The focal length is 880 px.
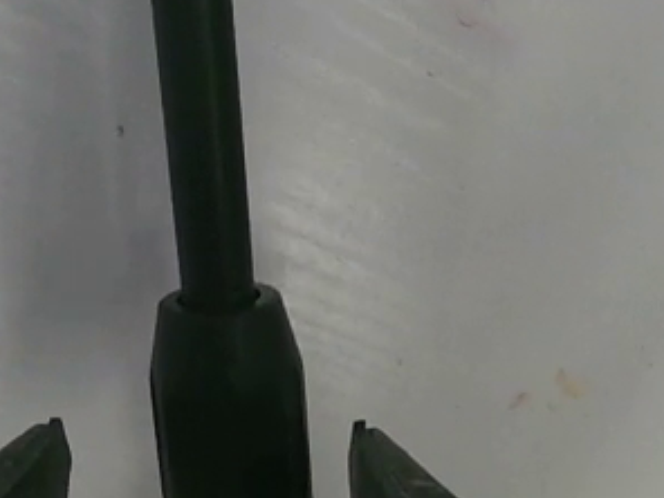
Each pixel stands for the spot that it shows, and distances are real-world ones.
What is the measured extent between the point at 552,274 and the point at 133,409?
9.4 centimetres

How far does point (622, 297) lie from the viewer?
0.20 meters

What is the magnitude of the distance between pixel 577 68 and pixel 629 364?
71 millimetres

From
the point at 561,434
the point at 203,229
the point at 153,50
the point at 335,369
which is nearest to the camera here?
the point at 203,229

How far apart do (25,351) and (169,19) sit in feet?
0.26

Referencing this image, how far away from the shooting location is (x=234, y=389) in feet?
0.42

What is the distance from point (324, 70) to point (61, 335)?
0.236 ft

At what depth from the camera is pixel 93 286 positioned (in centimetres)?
16.9

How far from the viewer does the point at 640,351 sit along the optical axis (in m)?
0.21

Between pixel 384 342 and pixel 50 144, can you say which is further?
pixel 384 342

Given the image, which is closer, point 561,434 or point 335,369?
point 335,369

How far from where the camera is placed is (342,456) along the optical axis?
0.20 m

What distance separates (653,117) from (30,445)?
0.14 metres

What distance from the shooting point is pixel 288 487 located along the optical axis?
0.13 meters

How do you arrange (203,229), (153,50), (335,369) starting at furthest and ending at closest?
1. (335,369)
2. (153,50)
3. (203,229)

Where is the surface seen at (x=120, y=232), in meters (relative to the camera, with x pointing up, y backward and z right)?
(0.003, -0.167, -0.041)

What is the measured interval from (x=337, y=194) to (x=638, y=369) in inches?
3.41

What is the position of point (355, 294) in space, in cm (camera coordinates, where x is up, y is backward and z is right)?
(-1.0, -18.4, 0.5)

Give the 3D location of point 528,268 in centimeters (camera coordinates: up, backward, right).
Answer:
(-0.4, -19.3, 4.1)

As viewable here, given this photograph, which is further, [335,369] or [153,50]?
[335,369]

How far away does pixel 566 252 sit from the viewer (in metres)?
0.19

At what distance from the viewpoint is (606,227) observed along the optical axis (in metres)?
0.19

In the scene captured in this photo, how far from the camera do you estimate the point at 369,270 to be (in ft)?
0.60
